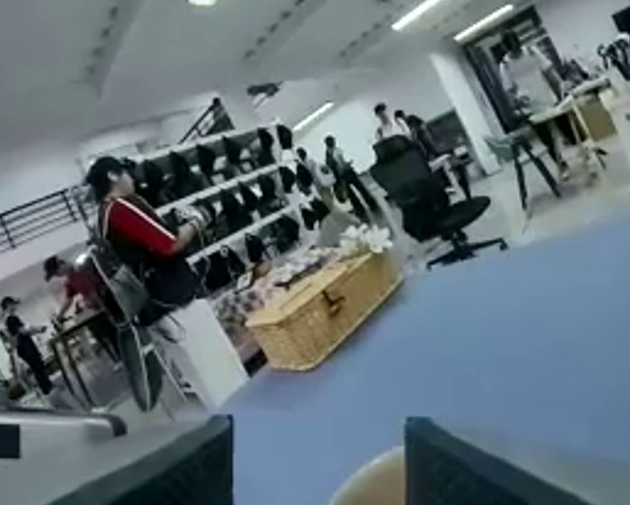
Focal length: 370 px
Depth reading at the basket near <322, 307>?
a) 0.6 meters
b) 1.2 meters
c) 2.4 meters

a)

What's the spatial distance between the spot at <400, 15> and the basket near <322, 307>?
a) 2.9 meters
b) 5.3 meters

b)

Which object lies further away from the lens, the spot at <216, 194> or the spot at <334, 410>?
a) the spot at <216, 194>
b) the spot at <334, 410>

a)

